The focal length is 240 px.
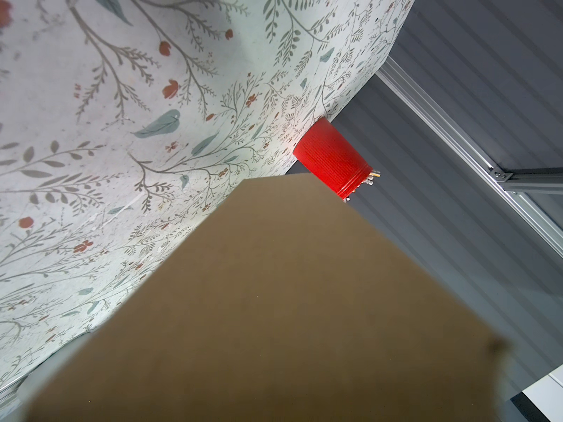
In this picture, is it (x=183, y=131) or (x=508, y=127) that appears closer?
(x=183, y=131)

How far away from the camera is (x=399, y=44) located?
0.601 meters

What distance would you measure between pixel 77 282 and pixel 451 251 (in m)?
0.856

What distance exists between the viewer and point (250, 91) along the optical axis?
211 mm

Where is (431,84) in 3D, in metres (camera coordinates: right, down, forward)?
(0.382, -0.303, 0.618)

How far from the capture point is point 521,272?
692mm

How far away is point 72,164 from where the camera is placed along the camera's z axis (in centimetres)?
12.2

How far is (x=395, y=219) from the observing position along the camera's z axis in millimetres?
734

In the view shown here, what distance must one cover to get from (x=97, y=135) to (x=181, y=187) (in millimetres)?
124

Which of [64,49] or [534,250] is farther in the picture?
[534,250]

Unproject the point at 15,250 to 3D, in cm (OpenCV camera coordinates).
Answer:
(-15.5, 2.1, 13.2)

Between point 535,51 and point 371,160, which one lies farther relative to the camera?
point 371,160

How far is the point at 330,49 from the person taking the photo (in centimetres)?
28.4

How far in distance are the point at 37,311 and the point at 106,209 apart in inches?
4.64

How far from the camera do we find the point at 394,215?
0.734 m

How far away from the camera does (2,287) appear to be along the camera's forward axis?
145 mm

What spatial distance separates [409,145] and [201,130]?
0.690 m

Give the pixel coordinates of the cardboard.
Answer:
[284, 310]
